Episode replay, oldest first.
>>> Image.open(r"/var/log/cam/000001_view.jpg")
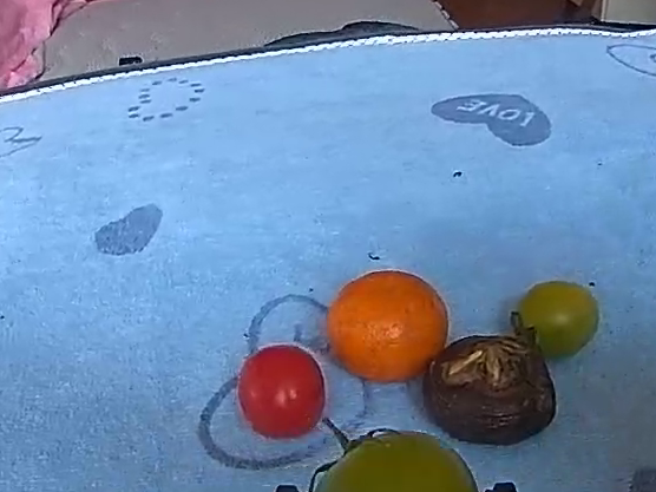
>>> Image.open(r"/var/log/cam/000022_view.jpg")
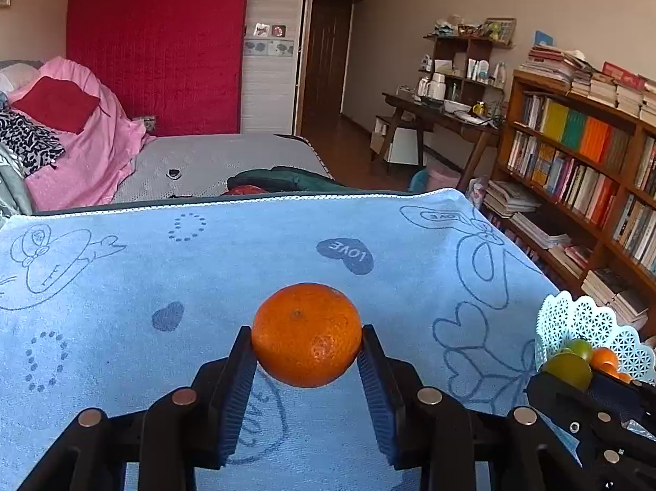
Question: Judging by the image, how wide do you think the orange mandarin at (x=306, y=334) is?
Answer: 3.7 centimeters.

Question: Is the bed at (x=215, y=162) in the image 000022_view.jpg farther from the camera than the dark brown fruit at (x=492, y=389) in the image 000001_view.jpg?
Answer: Yes.

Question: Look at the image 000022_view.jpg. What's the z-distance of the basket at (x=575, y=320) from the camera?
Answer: 26.3 centimeters.

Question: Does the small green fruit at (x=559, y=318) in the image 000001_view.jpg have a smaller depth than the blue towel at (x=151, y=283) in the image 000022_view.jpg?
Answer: Yes.

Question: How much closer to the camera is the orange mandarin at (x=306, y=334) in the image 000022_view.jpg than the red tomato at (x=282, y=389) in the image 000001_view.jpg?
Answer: 11.3 centimeters.

